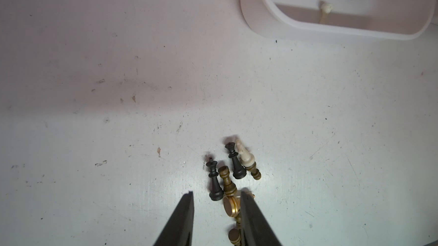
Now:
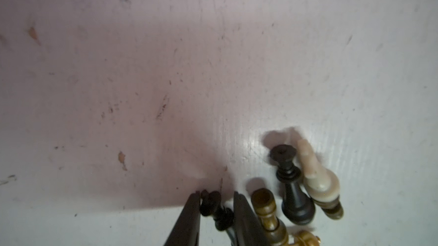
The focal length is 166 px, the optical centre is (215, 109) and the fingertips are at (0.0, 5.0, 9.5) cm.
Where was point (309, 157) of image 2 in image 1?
[239, 145]
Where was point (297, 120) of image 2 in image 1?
[235, 131]
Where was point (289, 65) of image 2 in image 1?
[229, 109]
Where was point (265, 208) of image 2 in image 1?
[223, 172]
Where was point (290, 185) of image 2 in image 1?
[233, 159]
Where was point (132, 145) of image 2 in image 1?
[164, 144]
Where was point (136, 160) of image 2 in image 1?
[165, 152]
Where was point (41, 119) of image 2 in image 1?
[127, 132]
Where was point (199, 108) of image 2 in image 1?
[194, 126]
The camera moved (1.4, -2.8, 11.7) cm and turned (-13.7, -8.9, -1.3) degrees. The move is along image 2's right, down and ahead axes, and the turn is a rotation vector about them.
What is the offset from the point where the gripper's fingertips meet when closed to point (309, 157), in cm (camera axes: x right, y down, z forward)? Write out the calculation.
In image 1: (239, 145)
Lens distortion: small
Corrected for the turn = (239, 145) rotated by (13.7, 8.9, 1.3) degrees = (265, 106)
Disparity in y = 106 - 157 = -51 px
Pixels from centre = 106 - 109 = -3 px
Depth = (focal length * move down - pixels from centre * move ahead) / disparity = (166 * (-2.8) - (-3) * 11.7) / (-51) = (-464.8 - (-35.1)) / (-51) = -429.7 / (-51) = 8.4 cm
Right of the camera = (x - centre x) * depth / focal length = (309 - 215) * 8.4 / 166 = 4.8 cm
Down from the camera = (y - centre y) * depth / focal length = (157 - 109) * 8.4 / 166 = 2.4 cm
From the fingertips = (right, down, depth) - fingertips = (4.8, 2.4, 8.4) - (0.0, 5.0, 9.5) = (4.8, -2.6, -1.1) cm
Would the fingertips close on that exact spot? no
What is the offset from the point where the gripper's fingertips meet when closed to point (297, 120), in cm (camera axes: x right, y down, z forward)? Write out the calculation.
In image 1: (235, 131)
Lens distortion: small
Corrected for the turn = (235, 131) rotated by (13.7, 8.9, 1.3) degrees = (262, 92)
Disparity in x = 262 - 297 = -35 px
Pixels from centre = 262 - 215 = 47 px
Depth = (focal length * move right - pixels from centre * move ahead) / disparity = (166 * 1.4 - 47 * 11.7) / (-35) = (232.4 - 549.9) / (-35) = -317.5 / (-35) = 9.1 cm
Right of the camera = (x - centre x) * depth / focal length = (297 - 215) * 9.1 / 166 = 4.5 cm
Down from the camera = (y - centre y) * depth / focal length = (120 - 109) * 9.1 / 166 = 0.6 cm
From the fingertips = (right, down, depth) - fingertips = (4.5, 0.6, 9.1) - (0.0, 5.0, 9.5) = (4.5, -4.4, -0.4) cm
Would the fingertips close on that exact spot? no
